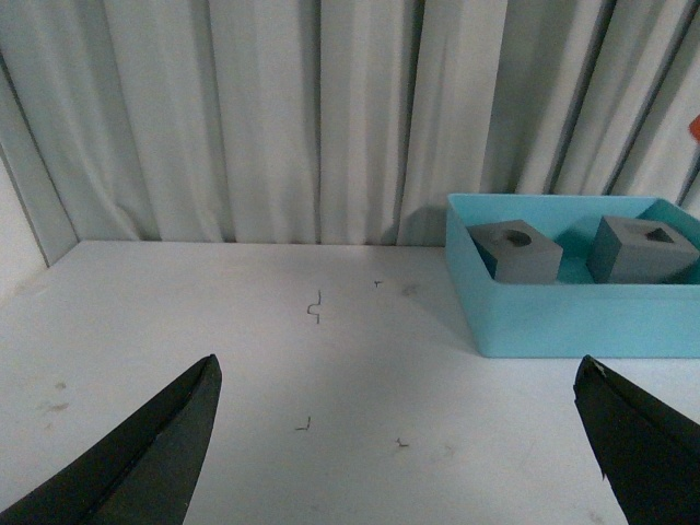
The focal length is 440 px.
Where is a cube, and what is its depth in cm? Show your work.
Position in the image: (516, 252)
Opposite edges: (479, 251), (562, 251)
Apparent span = 562 − 479 = 83 px
Physical span ≈ 9.6 cm
Distance = focal length × physical span ÷ apparent span = 440 × 9.6 ÷ 83 = 50.9 cm
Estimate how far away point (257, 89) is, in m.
0.549
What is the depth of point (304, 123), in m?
0.588
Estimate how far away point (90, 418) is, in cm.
40.6
